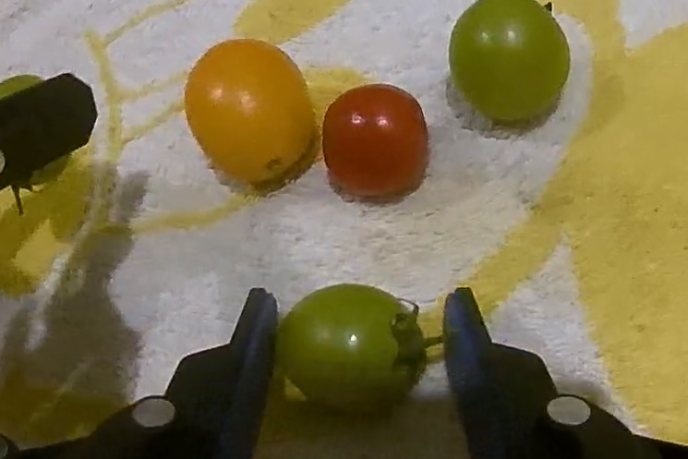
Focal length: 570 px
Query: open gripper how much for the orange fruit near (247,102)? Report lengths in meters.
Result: About 0.034 m across.
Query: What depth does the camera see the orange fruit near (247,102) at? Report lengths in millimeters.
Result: Roughly 146 mm from the viewpoint.
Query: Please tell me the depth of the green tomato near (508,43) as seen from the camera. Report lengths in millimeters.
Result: Maybe 139 mm.
